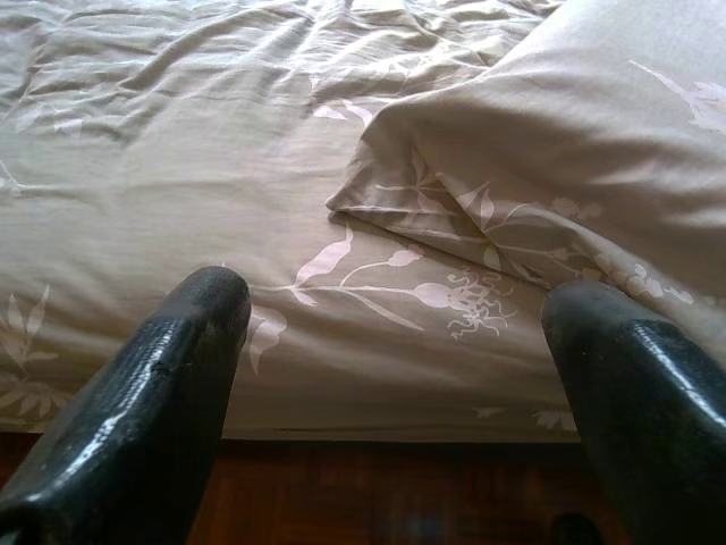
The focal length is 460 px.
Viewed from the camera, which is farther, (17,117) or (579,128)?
(17,117)

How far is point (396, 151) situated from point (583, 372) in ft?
1.041

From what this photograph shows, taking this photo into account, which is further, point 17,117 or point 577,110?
point 17,117

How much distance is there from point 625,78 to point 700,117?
0.055 metres

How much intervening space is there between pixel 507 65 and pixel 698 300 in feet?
0.679

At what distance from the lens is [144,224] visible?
391mm

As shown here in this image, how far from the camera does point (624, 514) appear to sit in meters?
0.074

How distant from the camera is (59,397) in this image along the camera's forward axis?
0.429 metres

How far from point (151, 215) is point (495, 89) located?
0.299 metres

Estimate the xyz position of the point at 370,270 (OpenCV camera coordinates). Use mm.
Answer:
(2, -2, 370)

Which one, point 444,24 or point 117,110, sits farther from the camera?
point 444,24

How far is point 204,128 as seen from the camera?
445 mm

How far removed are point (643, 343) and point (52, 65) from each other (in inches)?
24.09

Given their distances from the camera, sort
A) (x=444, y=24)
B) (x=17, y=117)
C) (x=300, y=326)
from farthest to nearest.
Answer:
(x=444, y=24) → (x=17, y=117) → (x=300, y=326)

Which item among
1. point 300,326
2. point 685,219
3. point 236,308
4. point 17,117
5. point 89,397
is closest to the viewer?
point 89,397

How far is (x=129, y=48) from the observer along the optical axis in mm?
501

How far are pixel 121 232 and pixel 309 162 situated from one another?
17.4 centimetres

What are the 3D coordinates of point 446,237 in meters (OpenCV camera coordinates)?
(0.063, -0.029, 0.369)

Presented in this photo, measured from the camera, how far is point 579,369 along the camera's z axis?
0.283ft

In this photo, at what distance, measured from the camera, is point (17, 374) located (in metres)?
0.391

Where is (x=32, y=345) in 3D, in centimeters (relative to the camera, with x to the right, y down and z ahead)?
(-27.2, 5.8, 36.5)

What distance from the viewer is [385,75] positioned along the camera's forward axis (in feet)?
1.581

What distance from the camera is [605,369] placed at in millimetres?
77
